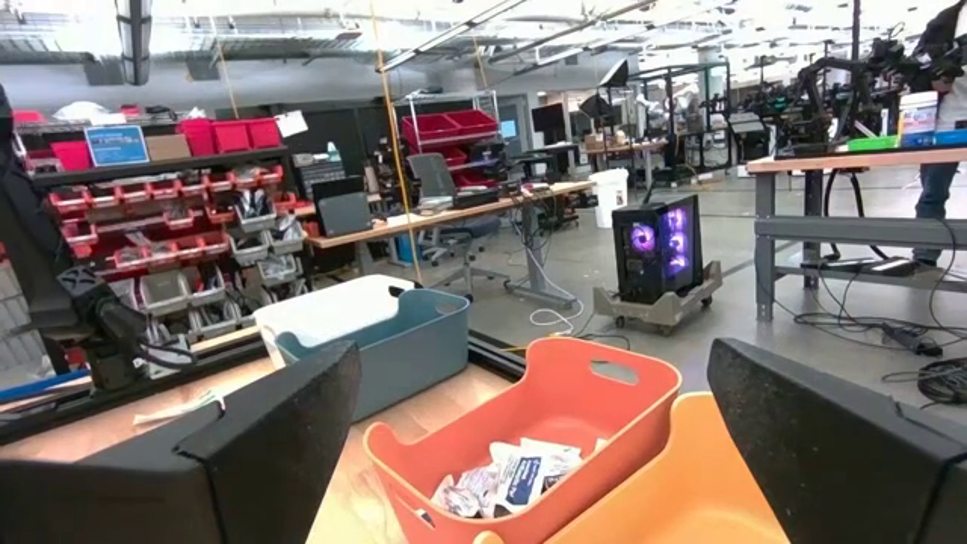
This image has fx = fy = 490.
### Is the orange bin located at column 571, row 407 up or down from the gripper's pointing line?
down

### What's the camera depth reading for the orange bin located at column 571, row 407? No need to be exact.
44 cm

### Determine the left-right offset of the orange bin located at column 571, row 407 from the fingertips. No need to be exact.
7 cm to the right

